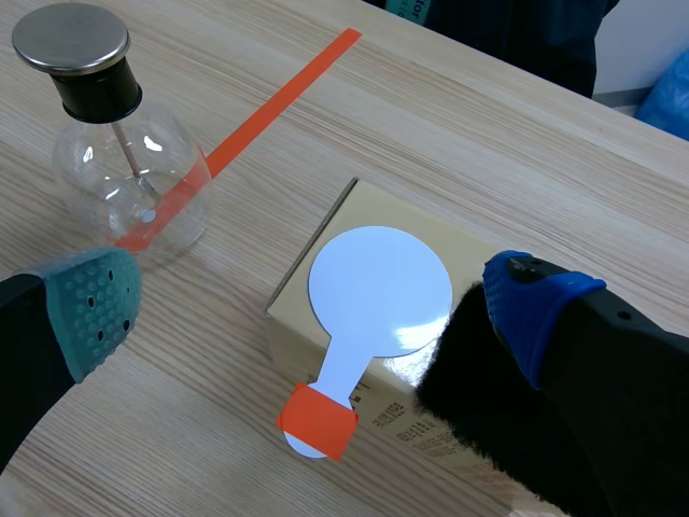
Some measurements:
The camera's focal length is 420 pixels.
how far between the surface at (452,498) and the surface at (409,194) They're about 23.8 centimetres apart.
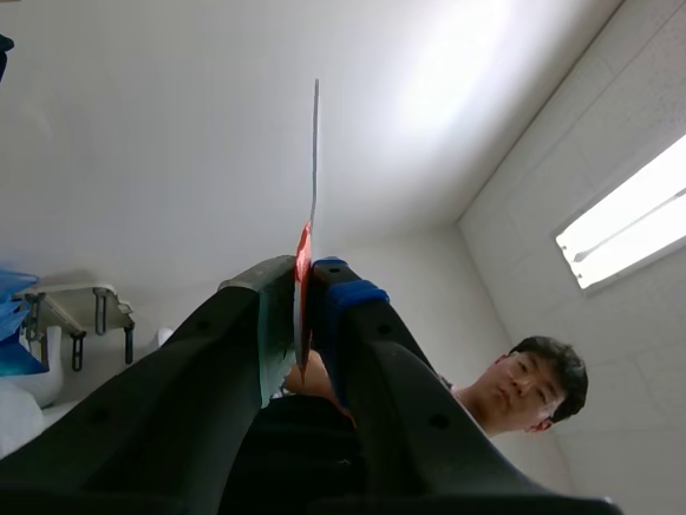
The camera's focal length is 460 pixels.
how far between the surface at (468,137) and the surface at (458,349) They're about 114.3 centimetres apart.
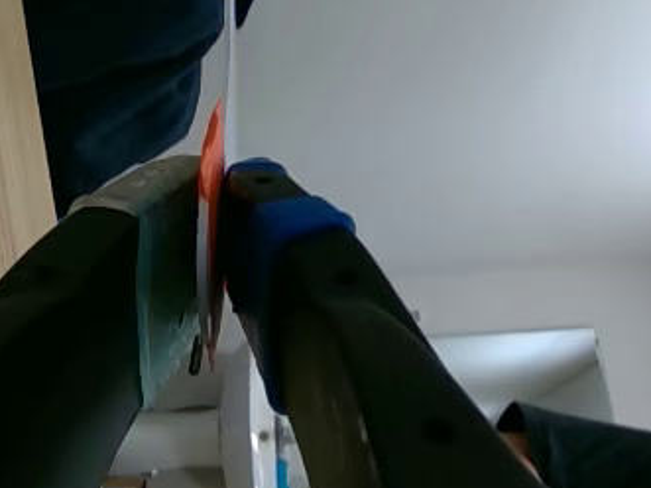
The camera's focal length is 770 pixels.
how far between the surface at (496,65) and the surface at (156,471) They're about 150.0 centimetres apart.
